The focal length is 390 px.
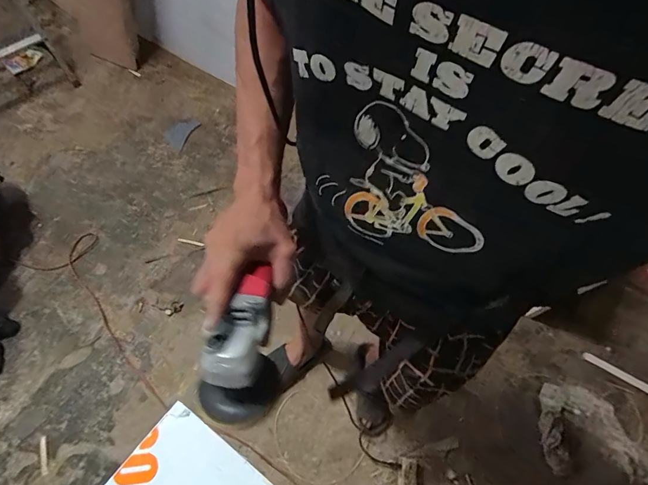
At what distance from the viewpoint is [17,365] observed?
1.232 metres

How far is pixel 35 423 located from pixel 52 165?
3.365ft

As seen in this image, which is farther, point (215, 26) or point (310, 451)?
point (215, 26)

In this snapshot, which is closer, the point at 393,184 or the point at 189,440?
the point at 393,184

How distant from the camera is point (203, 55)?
1763 millimetres

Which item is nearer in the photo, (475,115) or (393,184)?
(475,115)

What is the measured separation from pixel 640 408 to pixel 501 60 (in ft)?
5.351

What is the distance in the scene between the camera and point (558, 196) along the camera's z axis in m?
0.248

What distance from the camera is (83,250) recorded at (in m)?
1.447

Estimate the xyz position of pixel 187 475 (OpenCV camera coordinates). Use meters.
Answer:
(-0.136, 0.231, 0.373)

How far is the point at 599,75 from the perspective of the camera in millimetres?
184

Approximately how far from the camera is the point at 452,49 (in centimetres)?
21.1

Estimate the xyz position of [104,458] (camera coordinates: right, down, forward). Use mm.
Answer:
(-664, 653, 1122)

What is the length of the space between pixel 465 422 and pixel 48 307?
4.870 ft

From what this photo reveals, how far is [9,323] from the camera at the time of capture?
1281 millimetres

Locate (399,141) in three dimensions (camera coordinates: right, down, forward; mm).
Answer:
(54, -74, 293)

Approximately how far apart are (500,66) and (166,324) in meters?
1.337

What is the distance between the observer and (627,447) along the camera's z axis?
127.9cm

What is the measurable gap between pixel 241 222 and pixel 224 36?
172.8cm

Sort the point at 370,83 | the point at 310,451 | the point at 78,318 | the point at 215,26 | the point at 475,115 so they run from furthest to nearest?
the point at 215,26 > the point at 78,318 > the point at 310,451 > the point at 370,83 > the point at 475,115

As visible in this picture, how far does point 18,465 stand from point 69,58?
5.979 ft

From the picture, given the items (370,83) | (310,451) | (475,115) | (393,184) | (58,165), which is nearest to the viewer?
(475,115)

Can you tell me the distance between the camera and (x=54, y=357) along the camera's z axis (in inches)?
49.48
